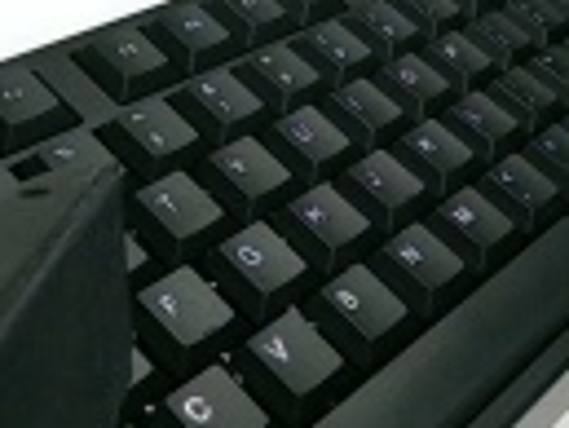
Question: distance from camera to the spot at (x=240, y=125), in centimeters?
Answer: It's roughly 21 cm from the lens.

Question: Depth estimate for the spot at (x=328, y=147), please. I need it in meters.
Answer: 0.21 m, roughly.

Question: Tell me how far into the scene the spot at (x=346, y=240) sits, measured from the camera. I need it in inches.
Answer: Approximately 8 in.

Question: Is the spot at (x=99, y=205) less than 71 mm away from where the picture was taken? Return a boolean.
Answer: false

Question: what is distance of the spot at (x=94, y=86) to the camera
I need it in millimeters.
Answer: About 213 mm from the camera.

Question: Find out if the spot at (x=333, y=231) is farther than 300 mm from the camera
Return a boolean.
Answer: false

